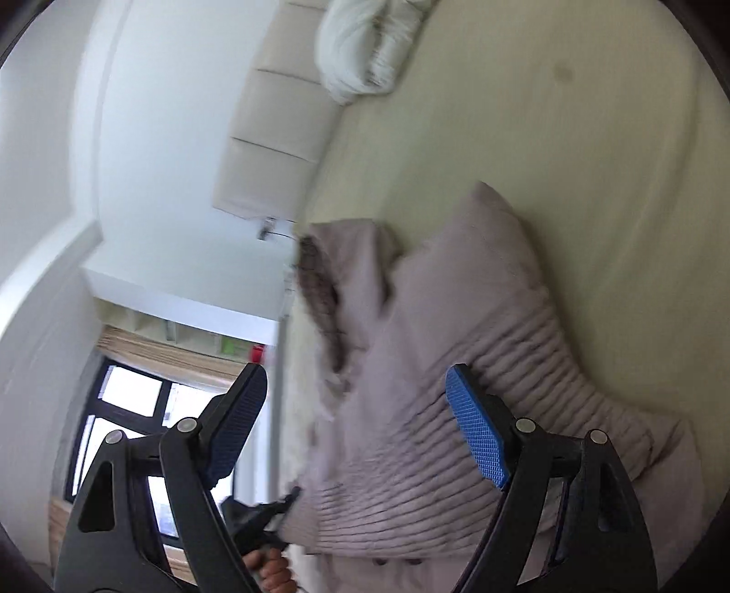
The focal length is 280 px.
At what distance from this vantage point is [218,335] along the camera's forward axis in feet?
8.226

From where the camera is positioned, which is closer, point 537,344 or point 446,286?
point 537,344

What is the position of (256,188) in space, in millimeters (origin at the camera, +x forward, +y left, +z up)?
(1561, 606, 646)

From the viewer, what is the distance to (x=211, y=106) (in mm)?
1271

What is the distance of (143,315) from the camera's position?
7.413 feet

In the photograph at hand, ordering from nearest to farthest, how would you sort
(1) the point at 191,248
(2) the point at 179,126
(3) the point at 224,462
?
(3) the point at 224,462, (2) the point at 179,126, (1) the point at 191,248

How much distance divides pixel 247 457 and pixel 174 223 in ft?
6.892

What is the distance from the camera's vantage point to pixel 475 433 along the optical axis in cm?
7.8

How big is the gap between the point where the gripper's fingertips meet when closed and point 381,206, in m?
0.285

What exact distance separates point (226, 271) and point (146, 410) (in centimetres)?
165.9

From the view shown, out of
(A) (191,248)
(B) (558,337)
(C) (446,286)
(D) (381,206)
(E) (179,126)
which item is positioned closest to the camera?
(B) (558,337)

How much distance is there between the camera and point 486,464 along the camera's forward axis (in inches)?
2.60

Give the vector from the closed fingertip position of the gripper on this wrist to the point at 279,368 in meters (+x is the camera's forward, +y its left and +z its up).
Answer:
(1.659, 0.512, -0.456)

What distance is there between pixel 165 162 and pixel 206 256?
855mm

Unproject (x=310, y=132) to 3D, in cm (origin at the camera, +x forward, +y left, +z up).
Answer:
(132.1, 24.2, 86.5)

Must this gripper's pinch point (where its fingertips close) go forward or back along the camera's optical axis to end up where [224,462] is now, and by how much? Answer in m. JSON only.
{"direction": "back", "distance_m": 0.067}

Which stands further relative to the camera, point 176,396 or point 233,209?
point 176,396

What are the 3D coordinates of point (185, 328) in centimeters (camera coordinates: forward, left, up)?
(247.8, 172.5, -34.8)

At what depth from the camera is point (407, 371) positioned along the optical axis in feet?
0.516

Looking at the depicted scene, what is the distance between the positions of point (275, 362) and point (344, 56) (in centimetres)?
174.7

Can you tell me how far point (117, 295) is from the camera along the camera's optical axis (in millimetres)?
1822

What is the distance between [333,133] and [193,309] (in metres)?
1.687

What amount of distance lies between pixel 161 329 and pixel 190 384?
62.6 cm

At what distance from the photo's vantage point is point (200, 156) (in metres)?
1.498

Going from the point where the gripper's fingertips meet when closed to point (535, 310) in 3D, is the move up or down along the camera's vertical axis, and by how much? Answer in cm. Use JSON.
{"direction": "up", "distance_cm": 3.0}

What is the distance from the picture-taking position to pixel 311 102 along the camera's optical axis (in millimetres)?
1208

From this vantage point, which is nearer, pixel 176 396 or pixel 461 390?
pixel 461 390
